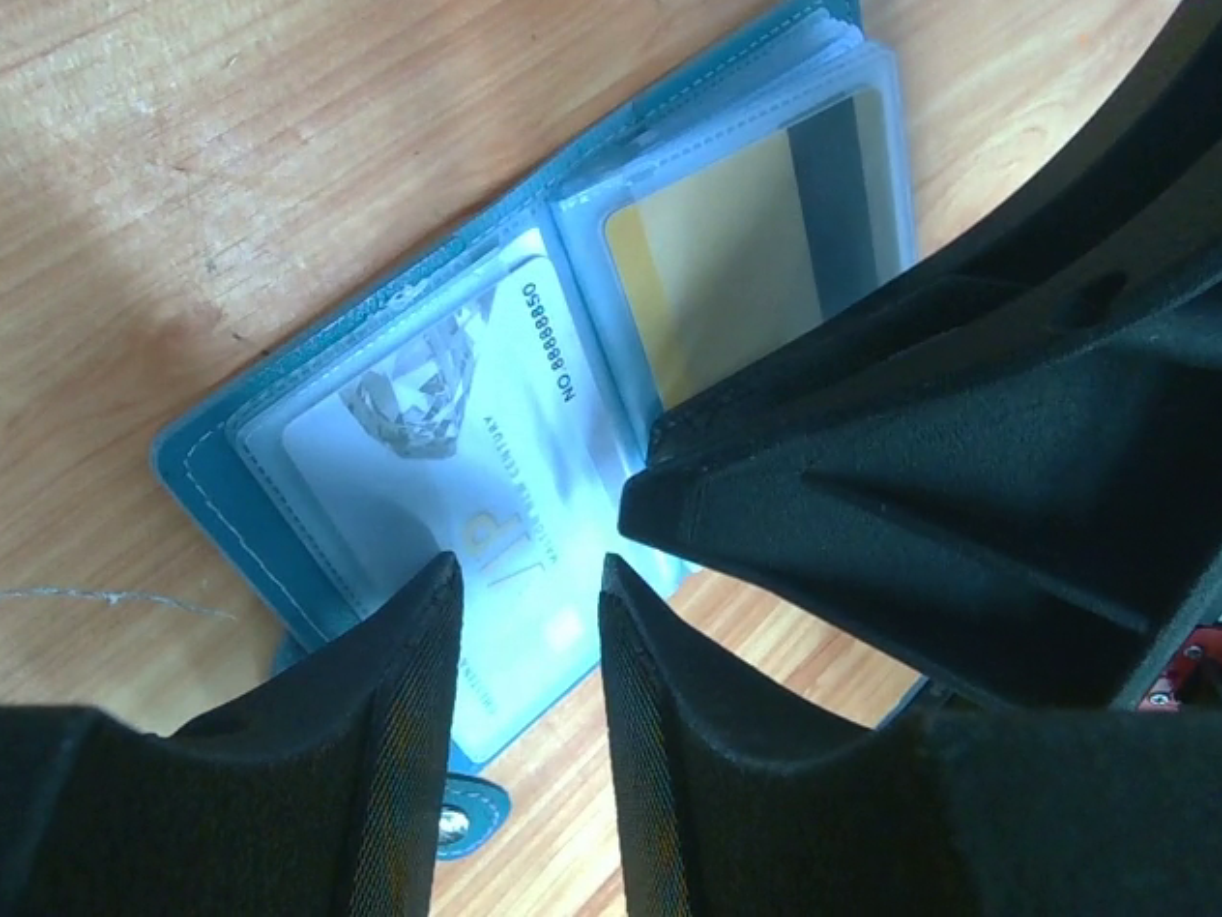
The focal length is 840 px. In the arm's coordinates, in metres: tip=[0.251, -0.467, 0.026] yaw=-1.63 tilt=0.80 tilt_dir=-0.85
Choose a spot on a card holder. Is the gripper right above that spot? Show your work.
Card holder: pixel (437, 428)
Where the gripper would land: (490, 545)
Gap right in the picture: about -0.011 m
Gap up in the picture: about 0.024 m
Picture right, in the arm's axes = (cos(yaw), sin(yaw)) = (cos(-1.63), sin(-1.63)) = (-0.059, -0.998)
Picture up, in the arm's axes = (-sin(yaw), cos(yaw)) = (0.998, -0.059)
Move = gap right * picture right + gap up * picture up = -0.011 * (-0.059, -0.998) + 0.024 * (0.998, -0.059) = (0.025, 0.010) m
Target = tip + move = (0.251, -0.467) + (0.025, 0.010) = (0.276, -0.457) m
Distance to move = sqrt(0.025^2 + 0.010^2) = 0.027 m
Lined up (within 0.02 m)? 0.027 >= 0.02, so no
